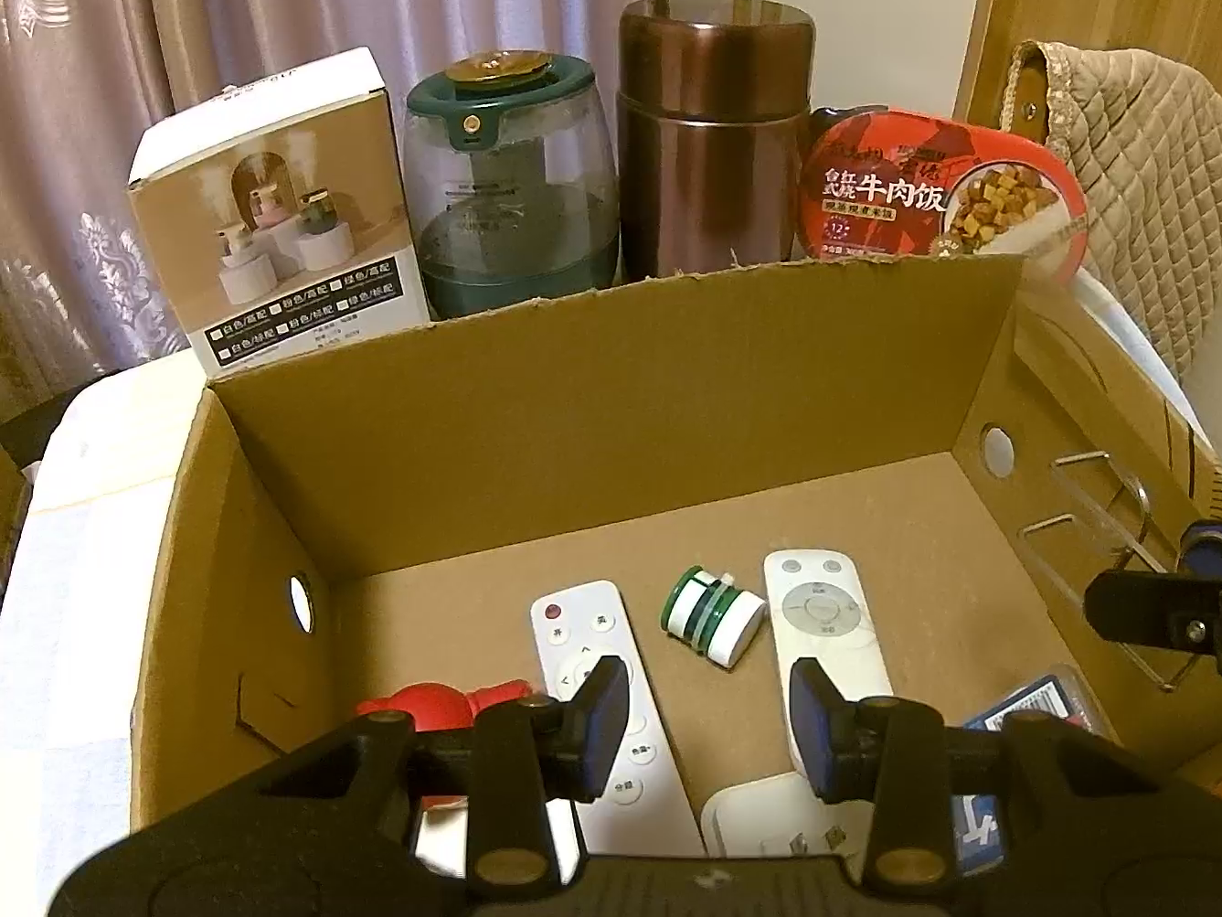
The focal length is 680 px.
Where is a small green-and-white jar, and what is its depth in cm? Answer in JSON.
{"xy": [712, 615], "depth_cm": 26.1}
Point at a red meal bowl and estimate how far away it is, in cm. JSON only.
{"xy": [940, 190], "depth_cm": 39.4}
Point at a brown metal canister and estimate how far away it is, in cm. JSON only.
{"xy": [712, 135], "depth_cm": 32.4}
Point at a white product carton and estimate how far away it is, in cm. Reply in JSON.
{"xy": [273, 208], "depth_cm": 24.4}
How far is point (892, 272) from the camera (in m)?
0.247
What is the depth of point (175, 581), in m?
0.144
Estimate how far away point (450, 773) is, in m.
0.090
